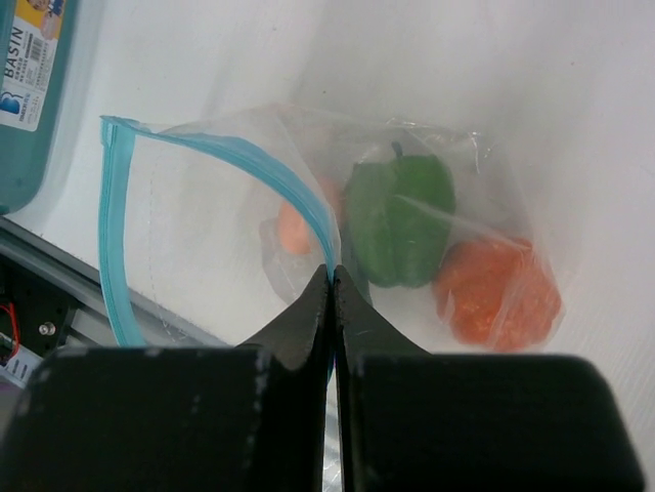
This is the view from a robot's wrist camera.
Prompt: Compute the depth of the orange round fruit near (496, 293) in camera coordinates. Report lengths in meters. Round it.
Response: The orange round fruit near (496, 293) sits about 0.28 meters away.

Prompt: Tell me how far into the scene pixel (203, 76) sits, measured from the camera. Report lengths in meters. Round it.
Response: Depth: 0.35 meters.

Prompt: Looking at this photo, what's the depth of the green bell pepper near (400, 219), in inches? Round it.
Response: Roughly 12 inches from the viewpoint.

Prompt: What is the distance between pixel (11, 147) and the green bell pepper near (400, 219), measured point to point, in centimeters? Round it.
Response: 33 centimeters or so.

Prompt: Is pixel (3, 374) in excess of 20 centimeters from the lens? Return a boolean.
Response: True

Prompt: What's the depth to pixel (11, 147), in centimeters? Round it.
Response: It's 33 centimeters away.

